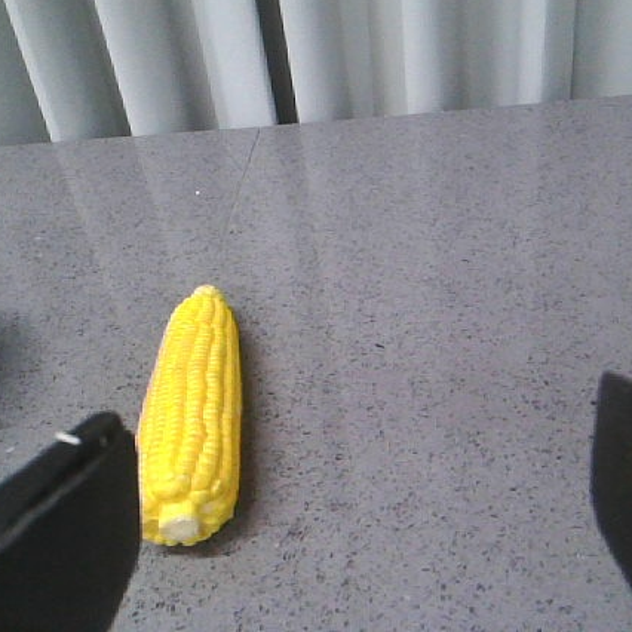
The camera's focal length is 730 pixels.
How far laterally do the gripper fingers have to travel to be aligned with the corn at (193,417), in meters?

0.080 meters left

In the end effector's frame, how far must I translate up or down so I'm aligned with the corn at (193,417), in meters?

0.119 meters down

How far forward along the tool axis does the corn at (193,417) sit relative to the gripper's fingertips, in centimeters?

19.7 centimeters

